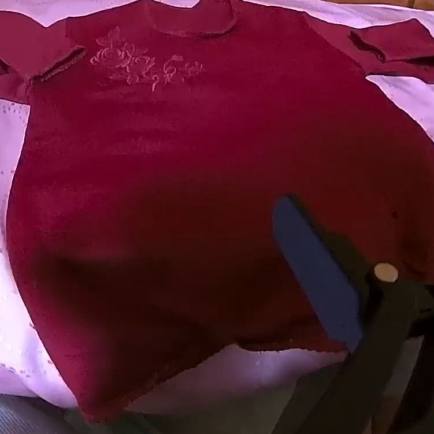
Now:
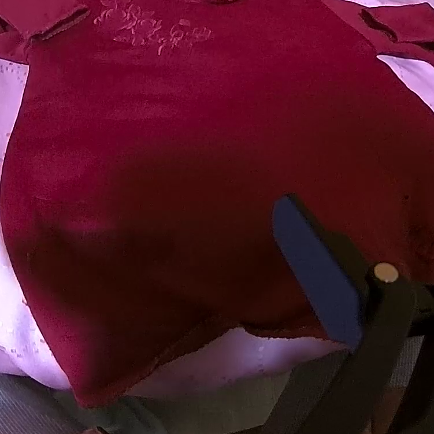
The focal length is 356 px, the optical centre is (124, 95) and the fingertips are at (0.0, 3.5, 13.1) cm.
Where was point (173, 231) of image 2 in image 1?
[169, 256]
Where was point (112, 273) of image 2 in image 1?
[113, 297]
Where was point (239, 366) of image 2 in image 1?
[239, 381]
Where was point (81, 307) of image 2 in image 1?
[85, 327]
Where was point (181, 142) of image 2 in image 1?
[175, 173]
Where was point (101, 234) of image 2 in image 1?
[103, 261]
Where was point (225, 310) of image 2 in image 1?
[220, 328]
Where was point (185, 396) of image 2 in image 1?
[190, 412]
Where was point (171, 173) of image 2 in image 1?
[166, 203]
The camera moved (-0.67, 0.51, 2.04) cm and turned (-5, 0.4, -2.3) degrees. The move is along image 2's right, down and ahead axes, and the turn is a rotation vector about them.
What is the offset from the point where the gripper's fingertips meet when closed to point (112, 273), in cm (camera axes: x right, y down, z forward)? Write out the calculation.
Match in image 1: (113, 297)
Lens distortion: too large to triangulate
Depth ≈ 21.4 cm
Right of the camera ≈ -0.8 cm
Down from the camera ≈ 11.8 cm
Offset = (right, down, depth) - fingertips = (-0.8, 11.8, 21.4) - (0.0, 3.5, 13.1) = (-0.8, 8.3, 8.3) cm
Would closing now pinch that exact spot? no
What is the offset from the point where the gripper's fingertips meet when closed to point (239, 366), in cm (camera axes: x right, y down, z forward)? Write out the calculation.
Match in image 1: (239, 381)
Lens distortion: too large to triangulate
Depth ≈ 18.9 cm
Right of the camera ≈ 8.2 cm
Down from the camera ≈ 19.3 cm
Offset = (right, down, depth) - fingertips = (8.2, 19.3, 18.9) - (0.0, 3.5, 13.1) = (8.2, 15.8, 5.8) cm
Would closing now pinch that exact spot? no
